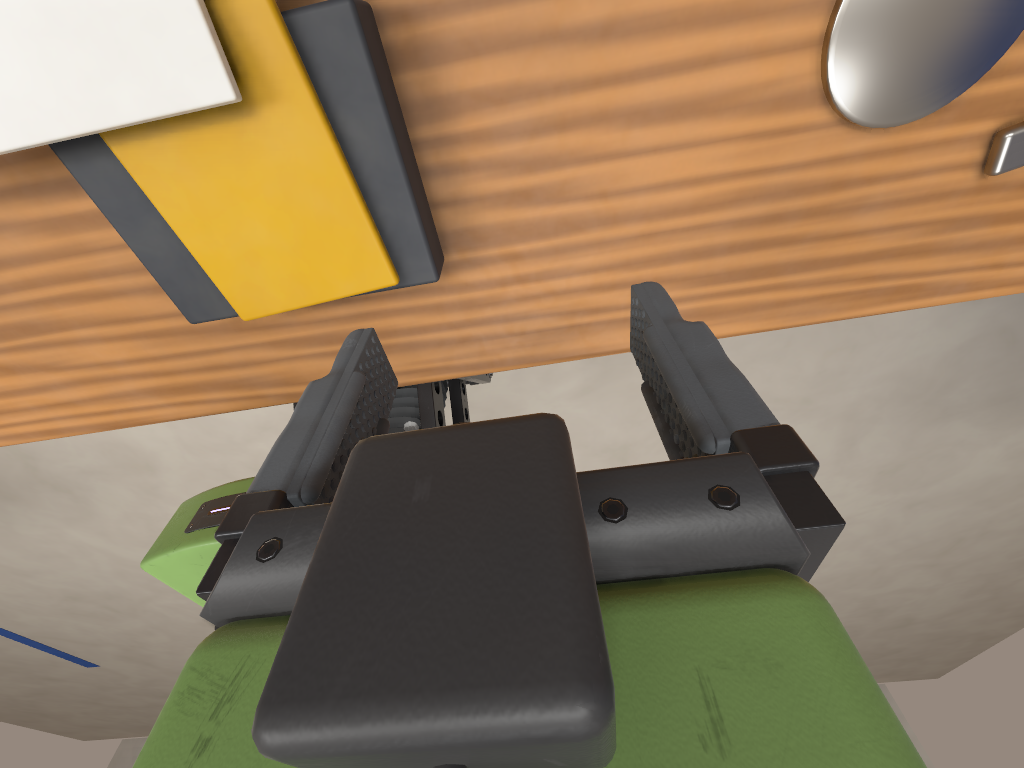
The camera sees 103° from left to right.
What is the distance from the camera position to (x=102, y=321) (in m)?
0.391

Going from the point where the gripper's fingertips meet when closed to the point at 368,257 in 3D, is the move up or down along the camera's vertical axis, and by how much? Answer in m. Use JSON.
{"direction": "up", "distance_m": 0.075}

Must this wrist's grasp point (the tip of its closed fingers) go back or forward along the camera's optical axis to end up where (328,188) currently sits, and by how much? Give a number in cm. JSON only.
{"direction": "forward", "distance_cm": 11.2}

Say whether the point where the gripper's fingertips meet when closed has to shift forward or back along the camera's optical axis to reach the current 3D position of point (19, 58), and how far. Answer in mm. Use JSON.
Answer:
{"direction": "forward", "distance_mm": 57}

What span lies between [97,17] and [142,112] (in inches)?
1.59

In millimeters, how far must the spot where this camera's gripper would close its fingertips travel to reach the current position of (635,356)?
50

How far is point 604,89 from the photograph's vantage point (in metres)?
0.283

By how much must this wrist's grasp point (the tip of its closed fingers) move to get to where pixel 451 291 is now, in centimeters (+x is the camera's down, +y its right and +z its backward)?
(-6.8, -5.4, -22.2)

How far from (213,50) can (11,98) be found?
0.121 meters

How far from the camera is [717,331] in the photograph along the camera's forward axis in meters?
0.415

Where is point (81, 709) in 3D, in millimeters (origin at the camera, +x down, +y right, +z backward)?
(3382, -4472, -4224)

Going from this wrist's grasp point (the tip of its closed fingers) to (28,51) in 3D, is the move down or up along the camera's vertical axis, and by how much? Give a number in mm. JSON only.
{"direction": "up", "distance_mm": 156}

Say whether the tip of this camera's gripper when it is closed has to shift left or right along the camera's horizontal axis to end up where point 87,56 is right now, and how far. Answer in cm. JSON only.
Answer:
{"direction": "left", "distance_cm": 22.0}

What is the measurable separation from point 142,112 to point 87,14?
42mm

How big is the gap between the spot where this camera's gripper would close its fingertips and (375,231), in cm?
18.7

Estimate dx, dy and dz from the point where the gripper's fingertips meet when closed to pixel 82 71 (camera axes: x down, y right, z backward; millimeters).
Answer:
(-148, -226, -59)

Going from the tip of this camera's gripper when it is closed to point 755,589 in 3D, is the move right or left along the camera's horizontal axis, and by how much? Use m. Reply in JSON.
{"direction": "right", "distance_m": 0.035}

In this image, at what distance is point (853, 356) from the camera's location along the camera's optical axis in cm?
148.8

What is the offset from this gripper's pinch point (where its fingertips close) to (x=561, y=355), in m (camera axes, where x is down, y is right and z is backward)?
(-0.012, 0.055, -0.272)

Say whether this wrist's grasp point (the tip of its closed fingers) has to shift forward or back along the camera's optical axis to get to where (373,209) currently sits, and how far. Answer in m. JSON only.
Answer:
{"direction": "forward", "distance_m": 0.131}
